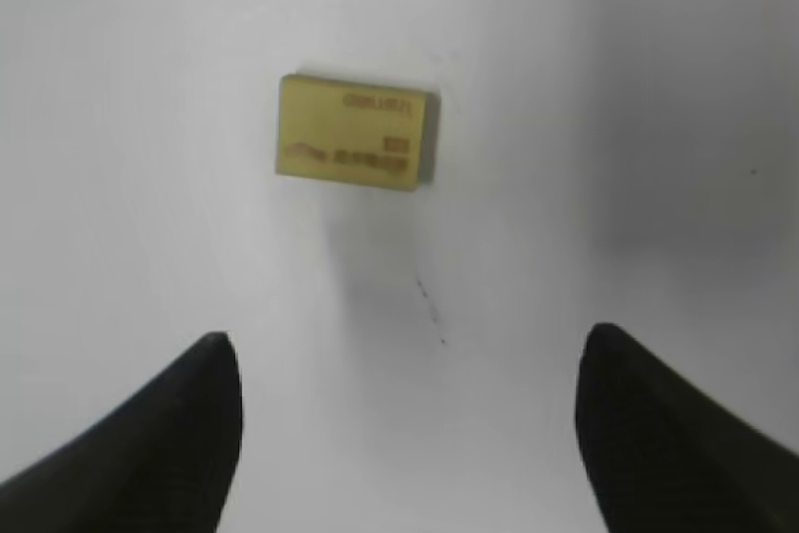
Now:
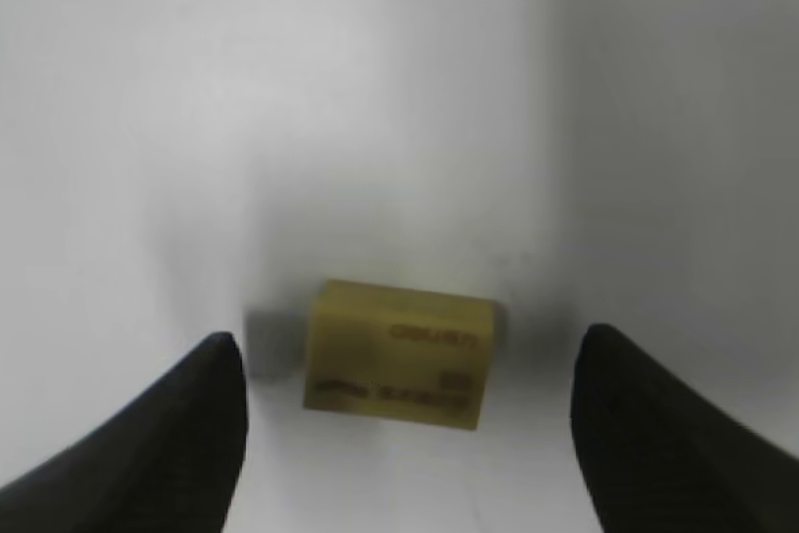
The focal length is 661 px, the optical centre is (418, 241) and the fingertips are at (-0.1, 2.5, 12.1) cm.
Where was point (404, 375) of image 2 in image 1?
[355, 138]
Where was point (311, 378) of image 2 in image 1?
[280, 144]
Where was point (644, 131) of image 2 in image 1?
out of view
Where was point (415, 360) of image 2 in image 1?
[363, 126]
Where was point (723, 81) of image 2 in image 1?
out of view
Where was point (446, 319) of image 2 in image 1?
[387, 93]
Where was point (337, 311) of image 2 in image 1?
[299, 86]
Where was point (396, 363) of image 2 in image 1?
[348, 127]
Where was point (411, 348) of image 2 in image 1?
[359, 114]
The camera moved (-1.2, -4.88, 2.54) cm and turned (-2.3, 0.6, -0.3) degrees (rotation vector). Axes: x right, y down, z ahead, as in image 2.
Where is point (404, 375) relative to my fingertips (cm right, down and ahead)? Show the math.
Same point in image 1: (355, 138)
Lens distortion: small
Corrected for the turn = (355, 138) rotated by (2.3, -0.6, 0.3) degrees = (348, 110)
Parallax in y = 110 - 375 = -265 px
Pixels from centre = 110 - 241 = -131 px
Depth = (focal length * move down - pixels from centre * move ahead) / parallax = (661 * (-4.88) - (-131) * 2.54) / (-265) = (-3225.68 - (-332.74)) / (-265) = -2892.94 / (-265) = 10.9 cm
Right of the camera = (x - centre x) * depth / focal length = (404 - 418) * 10.9 / 661 = -0.2 cm
Down from the camera = (y - centre y) * depth / focal length = (375 - 241) * 10.9 / 661 = 2.2 cm
From the fingertips = (right, down, depth) - fingertips = (-0.2, 2.2, 10.9) - (-0.1, 2.5, 12.1) = (-0.1, -0.3, -1.2) cm
If I closed now, would that point be between the fingertips? yes
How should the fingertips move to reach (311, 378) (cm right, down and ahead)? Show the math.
Same point in image 1: (280, 144)
Lens distortion: small
Corrected for the turn = (280, 144) rotated by (2.3, -0.6, 0.3) degrees = (272, 116)
Parallax in y = 116 - 378 = -262 px
Pixels from centre = 116 - 241 = -125 px
Depth = (focal length * move down - pixels from centre * move ahead) / parallax = (661 * (-4.88) - (-125) * 2.54) / (-262) = (-3225.68 - (-317.5)) / (-262) = -2908.18 / (-262) = 11.1 cm
Right of the camera = (x - centre x) * depth / focal length = (311 - 418) * 11.1 / 661 = -1.8 cm
Down from the camera = (y - centre y) * depth / focal length = (378 - 241) * 11.1 / 661 = 2.3 cm
From the fingertips = (right, down, depth) - fingertips = (-1.8, 2.3, 11.1) - (-0.1, 2.5, 12.1) = (-1.7, -0.2, -1.0) cm
If I closed now, would that point be between the fingertips? yes
